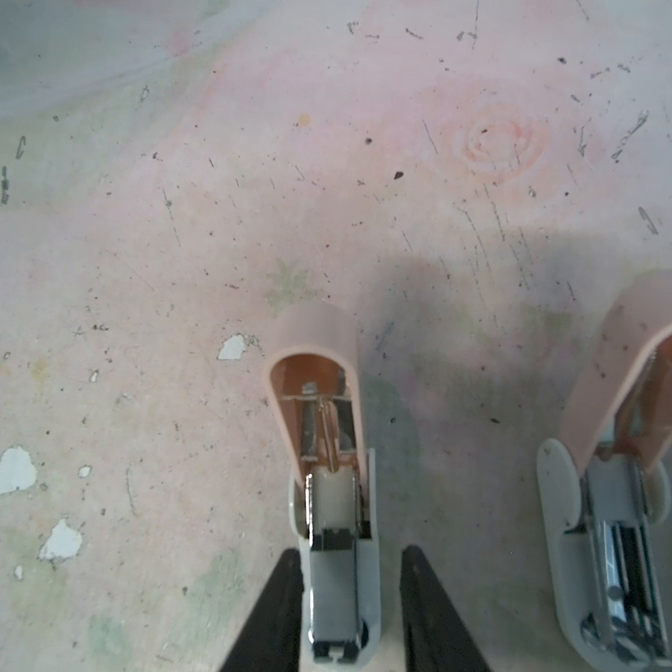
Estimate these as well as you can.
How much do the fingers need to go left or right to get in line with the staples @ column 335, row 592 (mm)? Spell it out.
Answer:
Two millimetres to the left
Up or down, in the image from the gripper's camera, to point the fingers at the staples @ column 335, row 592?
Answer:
Down
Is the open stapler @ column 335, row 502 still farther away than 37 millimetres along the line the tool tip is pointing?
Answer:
No
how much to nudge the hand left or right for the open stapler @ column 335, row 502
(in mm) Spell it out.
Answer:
Two millimetres to the left
